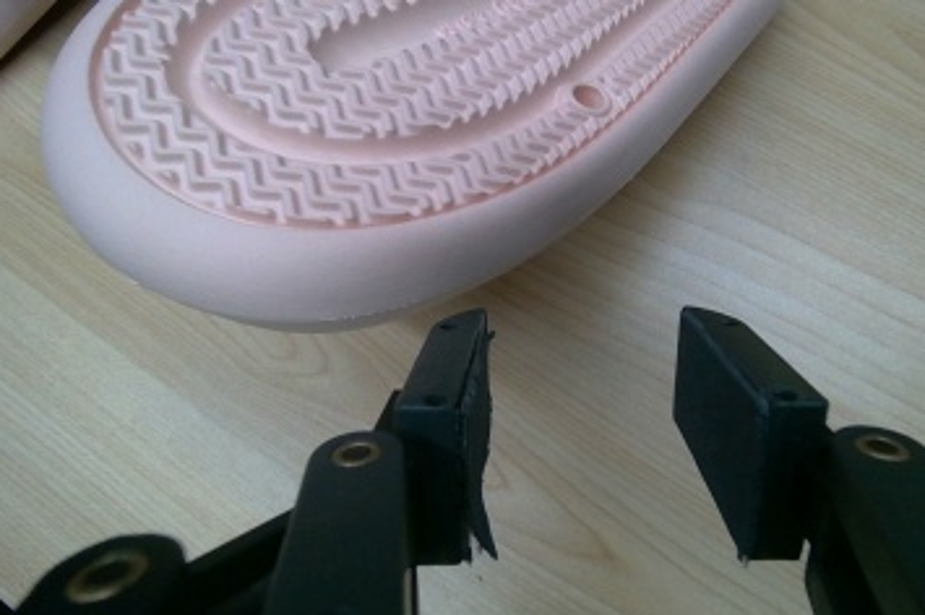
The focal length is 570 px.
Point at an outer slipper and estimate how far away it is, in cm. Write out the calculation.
Position in the image: (324, 155)
Endpoints: (48, 164), (644, 164)
Size in pixels = 644 − 48 = 596 px
Physical size ≈ 12.7 cm
Depth = focal length × physical size ÷ size in pixels = 570 × 12.7 ÷ 596 = 12.1 cm
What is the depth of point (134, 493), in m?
0.195
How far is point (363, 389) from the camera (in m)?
0.201
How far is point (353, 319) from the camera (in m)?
0.112
